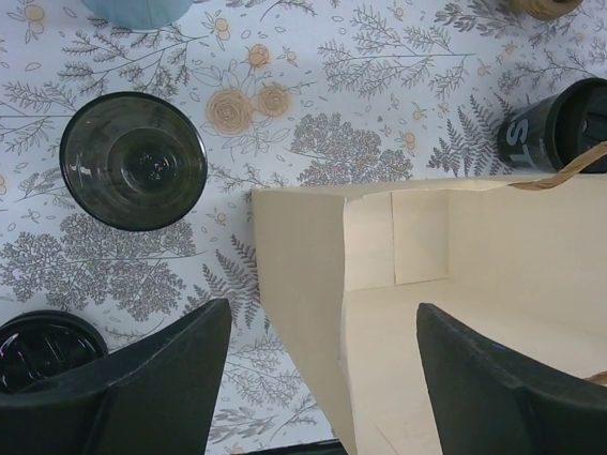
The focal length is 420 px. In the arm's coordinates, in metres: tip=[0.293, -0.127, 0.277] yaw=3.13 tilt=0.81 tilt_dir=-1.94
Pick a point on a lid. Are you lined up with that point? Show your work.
Lid: at (40, 345)
Going straight down, the gripper lands at: (231, 245)
Offset right in the image ≈ -0.156 m
Offset up in the image ≈ -0.075 m
Image right, in the arm's axes = (cos(yaw), sin(yaw)) = (cos(3.13), sin(3.13)) = (-1.000, 0.012)
Image up, in the arm's axes = (-sin(yaw), cos(yaw)) = (-0.012, -1.000)
Move = offset right · image right + offset up · image up = -0.156 · (-1.000, 0.012) + (-0.075) · (-0.012, -1.000) = (0.157, 0.073) m
New position = tip + move = (0.293, -0.127) + (0.157, 0.073) = (0.450, -0.054) m
Distance to move = √(0.157² + 0.073²) = 0.173 m
Lined up (within 0.02 m)? 0.173 ≥ 0.02, so no
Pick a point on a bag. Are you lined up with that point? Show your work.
Bag: at (556, 272)
Going straight down, the gripper lands at: (231, 245)
Offset right in the image ≈ 0.214 m
Offset up in the image ≈ -0.012 m
Image right, in the arm's axes = (cos(yaw), sin(yaw)) = (cos(3.13), sin(3.13)) = (-1.000, 0.012)
Image up, in the arm's axes = (-sin(yaw), cos(yaw)) = (-0.012, -1.000)
Move = offset right · image right + offset up · image up = 0.214 · (-1.000, 0.012) + (-0.012) · (-0.012, -1.000) = (-0.214, 0.015) m
New position = tip + move = (0.293, -0.127) + (-0.214, 0.015) = (0.079, -0.112) m
Distance to move = √((-0.214)² + 0.015²) = 0.215 m
Lined up (within 0.02 m)? 0.215 ≥ 0.02, so no
